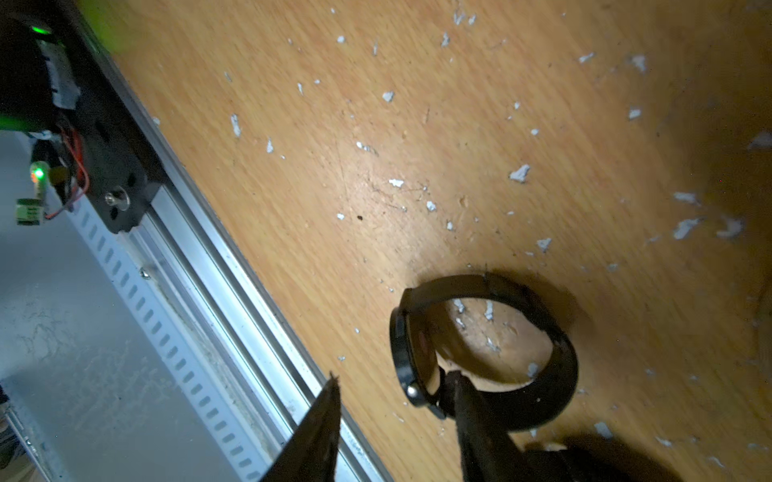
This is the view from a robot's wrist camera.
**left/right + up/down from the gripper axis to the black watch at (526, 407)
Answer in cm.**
5.7 cm to the right; 2.3 cm down

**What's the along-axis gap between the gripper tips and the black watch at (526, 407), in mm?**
~11 mm

